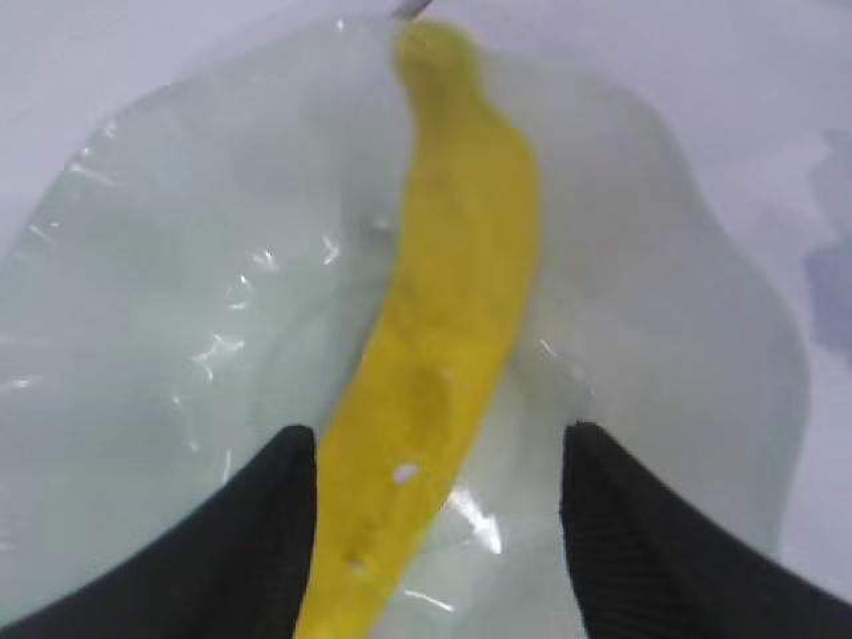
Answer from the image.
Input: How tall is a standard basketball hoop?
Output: 10 feet (about 3.05 m)
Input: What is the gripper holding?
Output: Nothing clearly; its fingers are open
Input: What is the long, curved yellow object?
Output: A banana, possibly a toy
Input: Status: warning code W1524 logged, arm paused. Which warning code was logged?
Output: W1524
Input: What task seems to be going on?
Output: The gripper seems to be picking a banana from a bowl or placing it there.
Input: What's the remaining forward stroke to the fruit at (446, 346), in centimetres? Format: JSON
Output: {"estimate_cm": 5.8}
